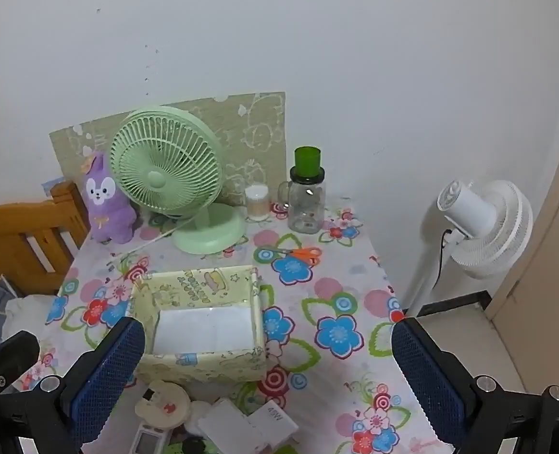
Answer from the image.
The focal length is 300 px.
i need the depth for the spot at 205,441 About 313 millimeters.
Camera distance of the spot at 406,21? About 511 millimeters.
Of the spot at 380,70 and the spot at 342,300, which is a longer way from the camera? The spot at 380,70.
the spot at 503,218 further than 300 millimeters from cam Yep.
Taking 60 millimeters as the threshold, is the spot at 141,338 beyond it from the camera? Yep.
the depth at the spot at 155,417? About 315 millimeters.
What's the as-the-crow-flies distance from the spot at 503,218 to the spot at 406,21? About 538 millimeters.
